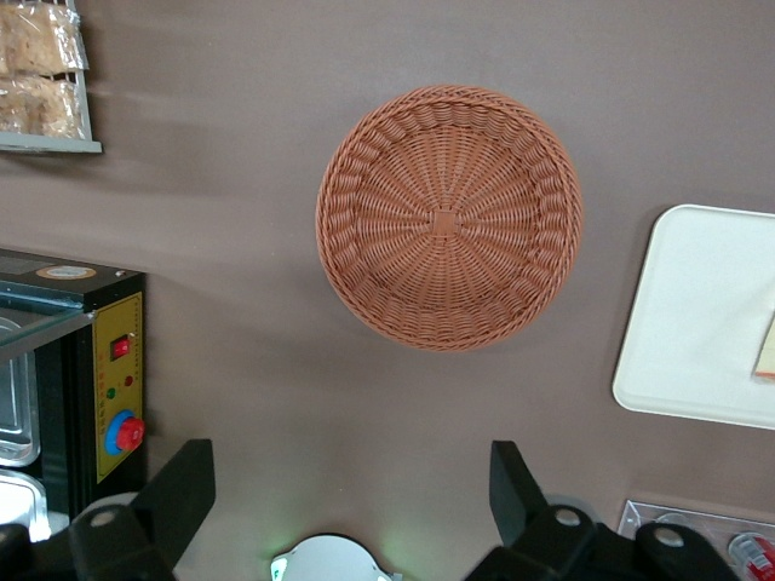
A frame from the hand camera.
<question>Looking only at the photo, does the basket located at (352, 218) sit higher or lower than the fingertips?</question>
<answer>higher</answer>
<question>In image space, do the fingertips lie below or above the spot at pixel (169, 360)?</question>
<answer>below</answer>
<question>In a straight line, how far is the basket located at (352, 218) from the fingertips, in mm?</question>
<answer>431 mm</answer>
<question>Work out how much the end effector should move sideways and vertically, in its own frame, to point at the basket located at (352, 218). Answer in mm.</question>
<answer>31 mm left; 78 mm up</answer>
